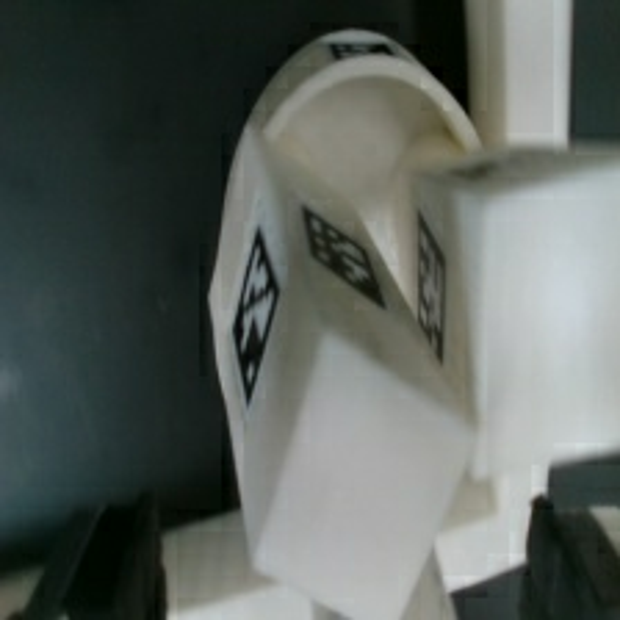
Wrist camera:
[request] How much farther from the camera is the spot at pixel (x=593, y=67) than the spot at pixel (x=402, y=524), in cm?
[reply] 7.5cm
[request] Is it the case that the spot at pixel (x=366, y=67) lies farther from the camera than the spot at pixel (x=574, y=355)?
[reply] yes
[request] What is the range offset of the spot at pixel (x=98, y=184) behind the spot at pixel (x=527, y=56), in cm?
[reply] 2.9cm
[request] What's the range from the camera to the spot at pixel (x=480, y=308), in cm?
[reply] 8.3cm
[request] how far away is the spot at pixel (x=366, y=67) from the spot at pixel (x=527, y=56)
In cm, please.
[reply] 4.9cm
